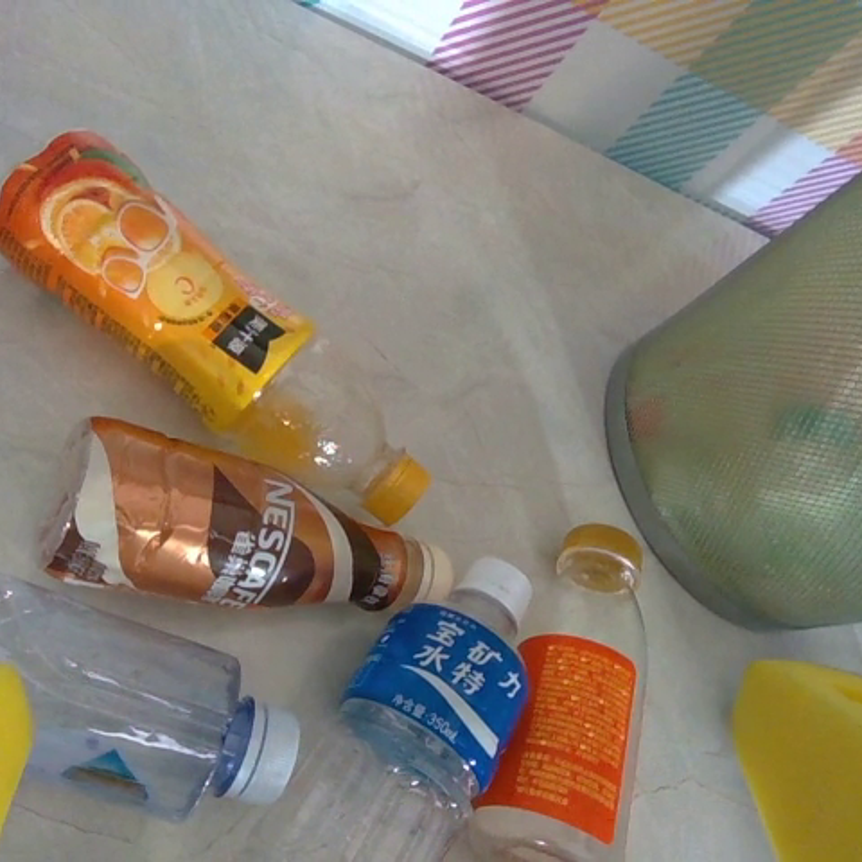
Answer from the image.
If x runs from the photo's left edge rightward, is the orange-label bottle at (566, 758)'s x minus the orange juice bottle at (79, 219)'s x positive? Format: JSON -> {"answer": "yes"}
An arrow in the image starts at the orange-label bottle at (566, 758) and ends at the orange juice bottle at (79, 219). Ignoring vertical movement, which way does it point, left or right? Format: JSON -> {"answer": "left"}
